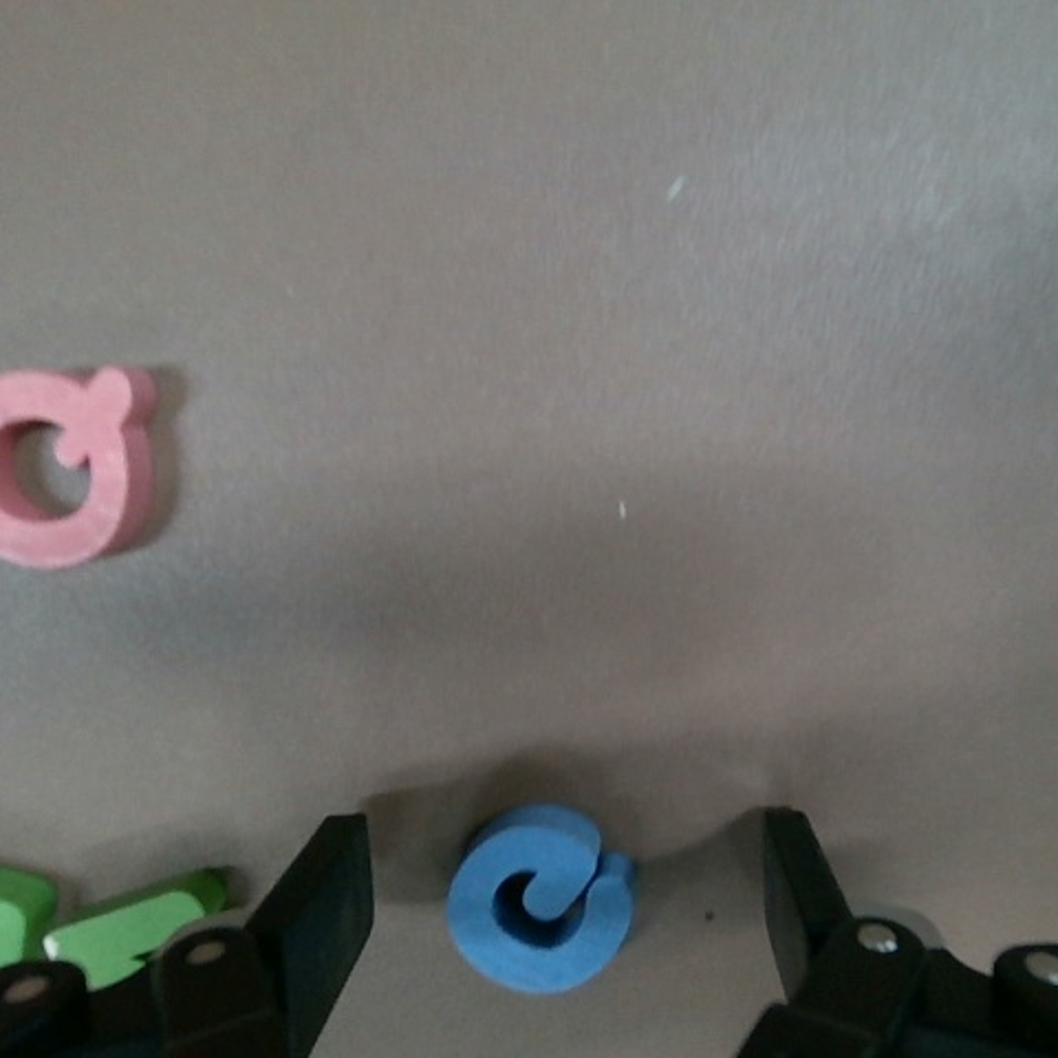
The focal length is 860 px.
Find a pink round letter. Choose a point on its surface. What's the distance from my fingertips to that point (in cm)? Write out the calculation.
Where the fingertips would meet: pixel (565, 843), depth ≈ 16.4 cm
Pink round letter: pixel (100, 413), depth ≈ 13.8 cm
Forward = object depth - fingertip depth = 13.8 - 16.4 = -2.6 cm
Right of the fingertips ≈ -7.5 cm
Down from the fingertips ≈ -7.9 cm
Total distance = √(forward² + right² + down²) = √((-2.6)² + (-7.5)² + (-7.9)²) = 11.2 cm
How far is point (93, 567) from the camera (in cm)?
15.0
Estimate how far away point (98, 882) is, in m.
0.158
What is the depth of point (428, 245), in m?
0.140
